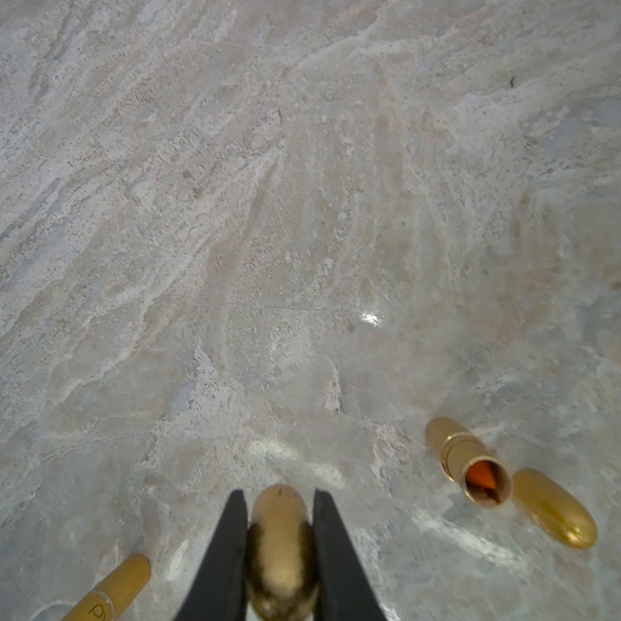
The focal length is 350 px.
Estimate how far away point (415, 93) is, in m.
0.19
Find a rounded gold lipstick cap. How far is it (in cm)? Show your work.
Position in the image: (277, 516)
Edge pixels: (247, 552), (314, 552)
Size in pixels = 314 - 247 = 67 px
True size ≈ 1.5 cm
Distance from the camera = focal length × true size / size in pixels = 350 × 1.5 / 67 = 7.8 cm
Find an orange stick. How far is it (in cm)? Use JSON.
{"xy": [479, 475], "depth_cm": 12.4}
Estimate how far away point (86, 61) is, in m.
0.24
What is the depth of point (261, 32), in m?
0.21
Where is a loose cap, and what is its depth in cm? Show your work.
Position in the image: (555, 516)
Edge pixels: (539, 526), (569, 492)
Size in pixels = √((569 - 539)² + (526 - 492)²) = 45 px
True size ≈ 1.8 cm
Distance from the camera = focal length × true size / size in pixels = 350 × 1.8 / 45 = 14.0 cm
